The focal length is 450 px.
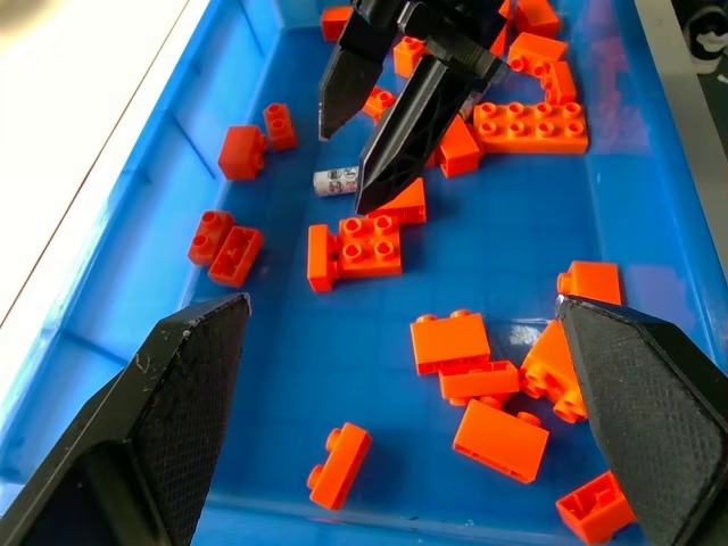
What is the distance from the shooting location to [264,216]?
251mm

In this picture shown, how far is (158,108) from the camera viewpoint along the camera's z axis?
0.726 ft

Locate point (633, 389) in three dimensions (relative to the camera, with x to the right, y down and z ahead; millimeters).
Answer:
(44, 19, 73)

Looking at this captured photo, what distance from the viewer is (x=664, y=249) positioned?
15.7 cm

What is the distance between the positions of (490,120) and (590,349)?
0.646 ft

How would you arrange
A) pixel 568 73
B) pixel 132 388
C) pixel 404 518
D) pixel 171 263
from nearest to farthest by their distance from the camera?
pixel 132 388
pixel 404 518
pixel 171 263
pixel 568 73

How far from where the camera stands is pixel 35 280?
24.8 centimetres

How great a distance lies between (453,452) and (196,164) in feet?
0.637

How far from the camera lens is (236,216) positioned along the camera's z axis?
0.253m

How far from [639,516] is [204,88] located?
267 millimetres

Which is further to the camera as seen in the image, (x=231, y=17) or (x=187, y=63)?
(x=231, y=17)

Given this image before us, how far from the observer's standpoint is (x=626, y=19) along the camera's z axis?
0.689 ft

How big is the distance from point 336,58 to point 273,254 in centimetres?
10.2

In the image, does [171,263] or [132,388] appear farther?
[171,263]

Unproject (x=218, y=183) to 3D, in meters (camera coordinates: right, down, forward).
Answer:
(-0.086, -0.055, 0.262)

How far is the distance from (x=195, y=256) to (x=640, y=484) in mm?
214

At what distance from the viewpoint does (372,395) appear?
19.4cm

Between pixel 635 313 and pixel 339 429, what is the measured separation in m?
0.128

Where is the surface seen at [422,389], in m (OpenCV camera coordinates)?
(0.025, 0.049, 0.192)

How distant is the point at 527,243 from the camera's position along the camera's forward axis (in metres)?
0.221

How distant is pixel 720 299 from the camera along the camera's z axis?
0.136 metres

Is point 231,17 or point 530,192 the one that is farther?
point 231,17

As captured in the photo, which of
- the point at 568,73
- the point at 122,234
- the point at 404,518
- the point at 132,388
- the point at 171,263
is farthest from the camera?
the point at 568,73
